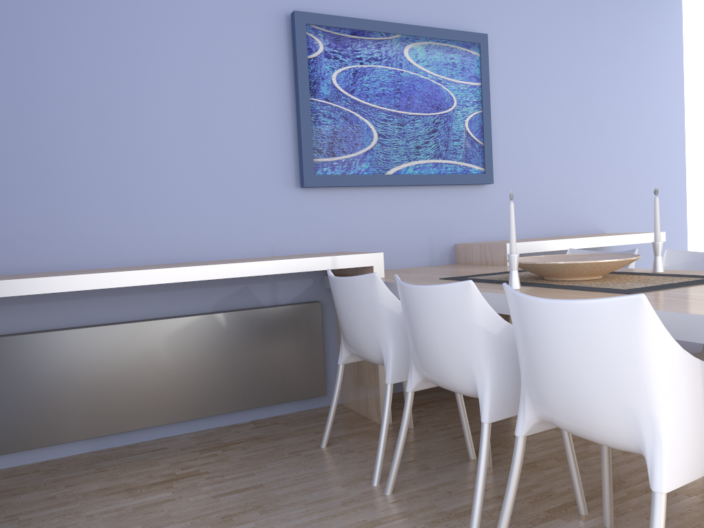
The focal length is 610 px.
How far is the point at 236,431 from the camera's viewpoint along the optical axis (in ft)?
9.82

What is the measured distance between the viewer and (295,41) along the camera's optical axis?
10.3 feet

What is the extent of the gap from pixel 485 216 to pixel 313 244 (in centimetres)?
118

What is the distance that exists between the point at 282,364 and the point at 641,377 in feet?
6.87

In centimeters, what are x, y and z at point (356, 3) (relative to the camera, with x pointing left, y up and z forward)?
(-2, 144, 336)

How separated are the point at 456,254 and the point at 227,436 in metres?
1.71

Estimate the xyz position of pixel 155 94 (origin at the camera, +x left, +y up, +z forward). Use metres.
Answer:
(0.94, 0.81, 2.90)

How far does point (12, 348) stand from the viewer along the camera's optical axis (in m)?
2.59

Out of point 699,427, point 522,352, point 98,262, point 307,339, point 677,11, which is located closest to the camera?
point 699,427

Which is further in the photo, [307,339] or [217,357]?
[307,339]

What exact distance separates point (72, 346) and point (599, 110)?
3620 mm

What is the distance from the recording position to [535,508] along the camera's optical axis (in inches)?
79.9

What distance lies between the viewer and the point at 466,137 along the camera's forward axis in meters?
3.64

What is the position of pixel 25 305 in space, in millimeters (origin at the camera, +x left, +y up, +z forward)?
(1432, -183, 2676)

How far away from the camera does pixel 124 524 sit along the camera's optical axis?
2067mm

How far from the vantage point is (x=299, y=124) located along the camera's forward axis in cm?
317

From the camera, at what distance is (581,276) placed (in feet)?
7.45

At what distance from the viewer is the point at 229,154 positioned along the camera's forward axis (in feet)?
10.1

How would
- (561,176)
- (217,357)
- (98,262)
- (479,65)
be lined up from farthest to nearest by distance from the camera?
(561,176)
(479,65)
(217,357)
(98,262)

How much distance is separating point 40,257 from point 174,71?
3.50ft

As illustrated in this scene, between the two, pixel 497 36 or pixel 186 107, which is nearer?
pixel 186 107

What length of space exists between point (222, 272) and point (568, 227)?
2.54 m

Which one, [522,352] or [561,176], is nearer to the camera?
[522,352]
